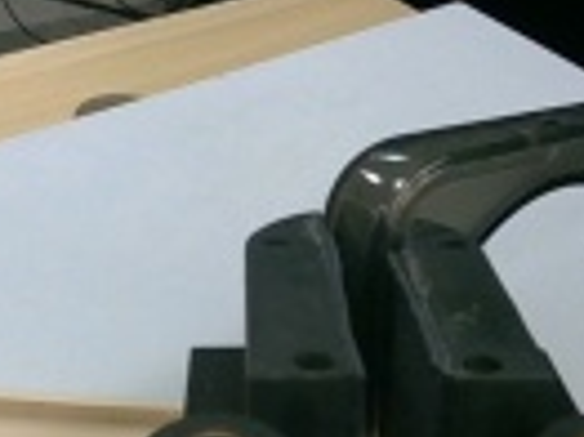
Query: What's the distance from my viewpoint to the point at column 519, row 176?
Result: 4.6 in
Query: For the log: distance between the case wall near column 581, row 144 and the point at column 519, row 176?
Result: 0.4 in
Query: What's the distance to the case wall near column 581, row 144 from the camera position?
Result: 4.8 in
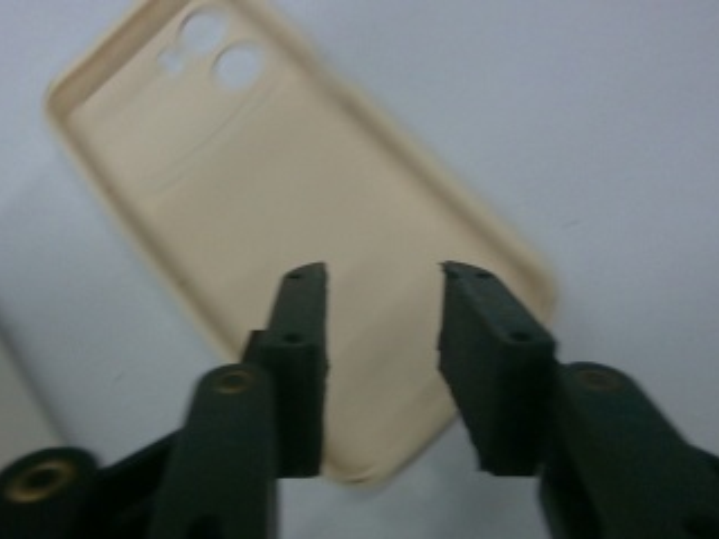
Query: What's the distance from my viewpoint to the beige phone case near column 297, row 225?
Result: 5.8 in
Query: For the log: distance between the point at column 648, row 147 and the point at column 484, row 227?
Result: 2.0 in
Query: What's the distance to the point at column 61, row 185 from the camera position?
Result: 6.5 in
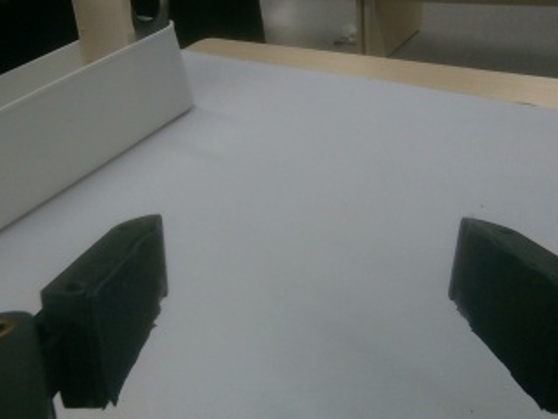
Query: What's the distance from my viewpoint to the bin near column 53, row 131?
Result: 13.3 in
Query: For the log: distance between the bin near column 53, row 131 and the point at column 421, row 75?
Result: 15.8 in
Query: What's the distance to the point at column 9, row 154 from the camera position?
Result: 12.5 in
